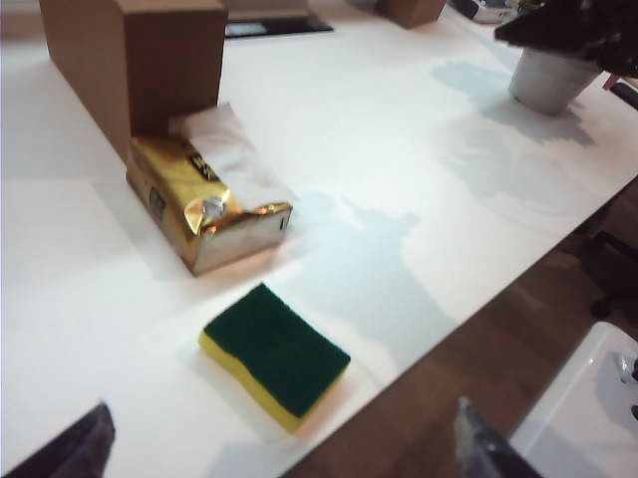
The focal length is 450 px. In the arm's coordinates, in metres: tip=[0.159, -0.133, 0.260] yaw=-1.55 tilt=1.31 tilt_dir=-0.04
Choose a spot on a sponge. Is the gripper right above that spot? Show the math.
Sponge: pixel (275, 354)
Going straight down, the gripper lands: below the picture
Offset right in the picture ≈ 0.018 m
Offset up in the picture ≈ 0.149 m
Picture right, in the arm's axes = (cos(yaw), sin(yaw)) = (cos(-1.55), sin(-1.55)) = (0.021, -1.000)
Picture up, in the arm's axes = (-sin(yaw), cos(yaw)) = (1.000, 0.021)
Move = offset right × picture right + offset up × picture up = 0.018 × (0.021, -1.000) + 0.149 × (1.000, 0.021) = (0.149, -0.015) m
Goal = tip + move = (0.159, -0.133) + (0.149, -0.015) = (0.308, -0.148) m
Length of the move = √(0.149² + (-0.015)²) = 0.150 m
Lined up (within 0.02 m)? 0.150 ≥ 0.02, so no
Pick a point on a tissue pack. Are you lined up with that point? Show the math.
Tissue pack: pixel (203, 199)
Going straight down, the gripper lands: below the picture
Offset right in the picture ≈ -0.064 m
Offset up in the picture ≈ 0.262 m
Picture right, in the arm's axes = (cos(yaw), sin(yaw)) = (cos(-1.55), sin(-1.55)) = (0.021, -1.000)
Picture up, in the arm's axes = (-sin(yaw), cos(yaw)) = (1.000, 0.021)
Move = offset right × picture right + offset up × picture up = -0.064 × (0.021, -1.000) + 0.262 × (1.000, 0.021) = (0.261, 0.070) m
Goal = tip + move = (0.159, -0.133) + (0.261, 0.070) = (0.420, -0.063) m
Length of the move = √(0.261² + 0.070²) = 0.270 m
Lined up (within 0.02 m)? 0.270 ≥ 0.02, so no
